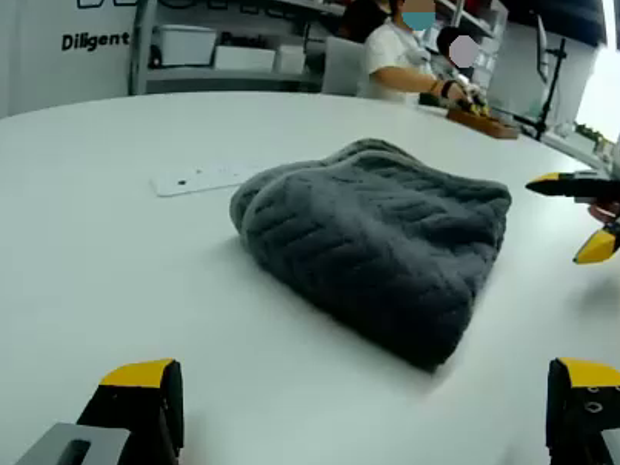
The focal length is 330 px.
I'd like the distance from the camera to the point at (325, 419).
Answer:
approximately 14.4 cm
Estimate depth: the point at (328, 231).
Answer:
approximately 19.7 cm
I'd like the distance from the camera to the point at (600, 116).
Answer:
approximately 339.1 cm
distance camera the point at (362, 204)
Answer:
approximately 24.3 cm
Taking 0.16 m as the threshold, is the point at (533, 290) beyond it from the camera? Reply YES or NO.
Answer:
YES
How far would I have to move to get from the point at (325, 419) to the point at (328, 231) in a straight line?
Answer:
approximately 10.8 cm
